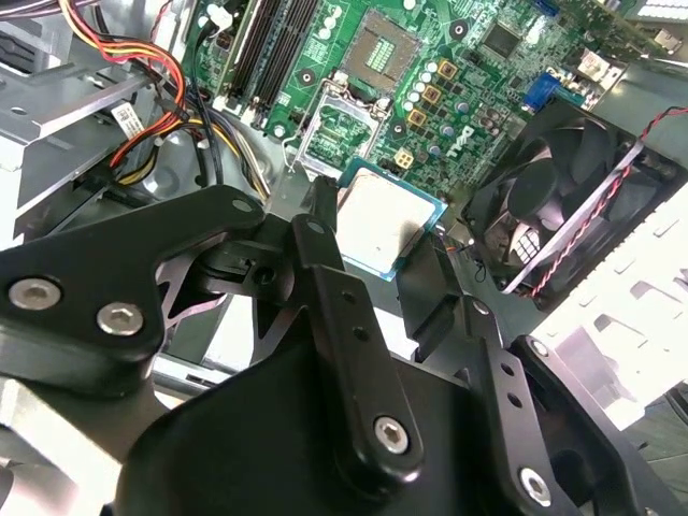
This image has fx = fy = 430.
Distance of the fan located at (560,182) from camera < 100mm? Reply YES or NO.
NO
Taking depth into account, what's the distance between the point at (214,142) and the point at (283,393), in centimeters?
~27.2cm
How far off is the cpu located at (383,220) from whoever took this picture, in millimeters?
154mm.
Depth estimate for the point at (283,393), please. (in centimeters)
About 7.0cm from the camera.
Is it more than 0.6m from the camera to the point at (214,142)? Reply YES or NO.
NO
